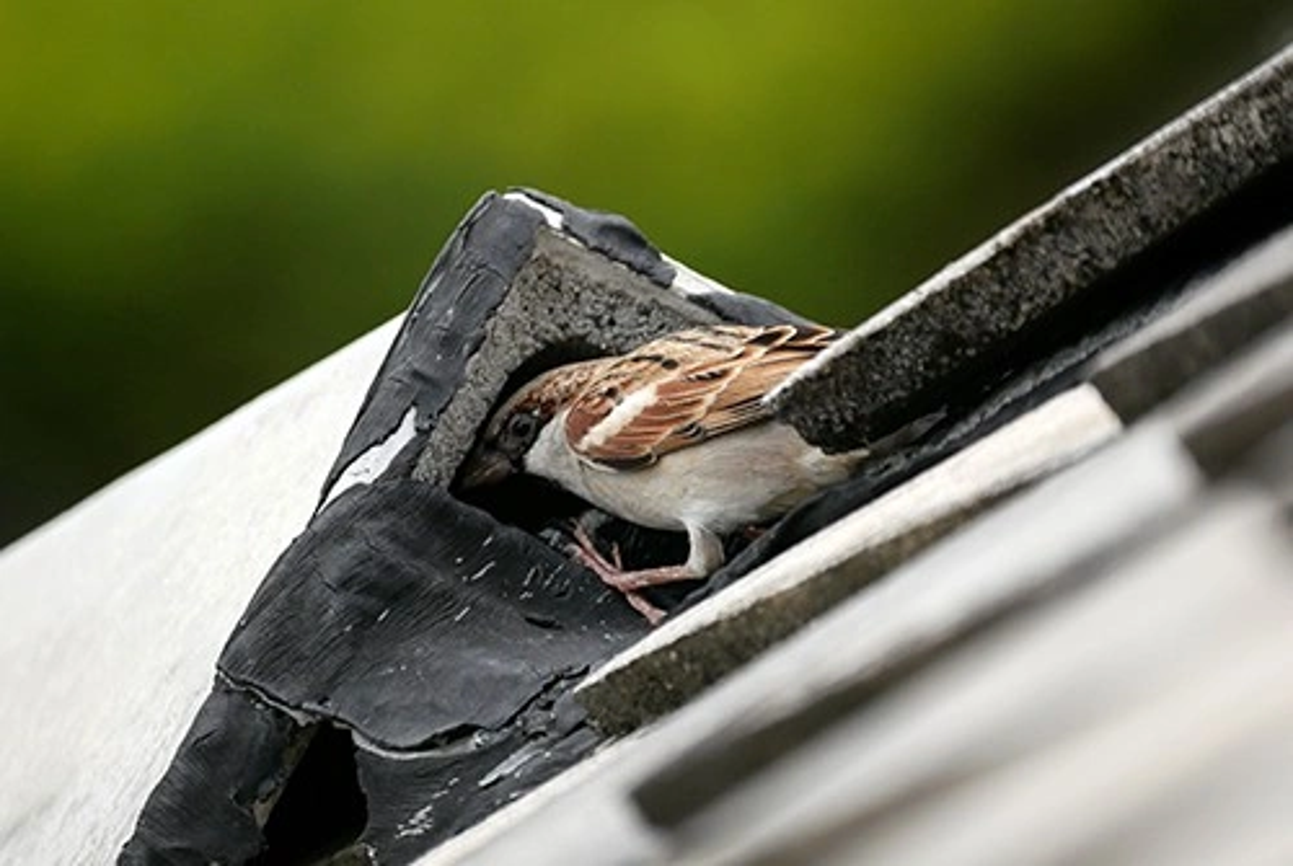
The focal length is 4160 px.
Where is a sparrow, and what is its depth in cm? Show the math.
Pixel: (668, 440)
Edges: (461, 476), (865, 451)
Size in the image = sqrt((865 - 461)^2 + (476 - 451)^2) = 405 px
Physical size ≈ 10.5 cm
Distance = focal length * physical size / size in the image = 4160 * 10.5 / 405 = 107.9 cm
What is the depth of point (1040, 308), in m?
0.89
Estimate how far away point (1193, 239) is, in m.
0.88
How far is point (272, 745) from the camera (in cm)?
99.8
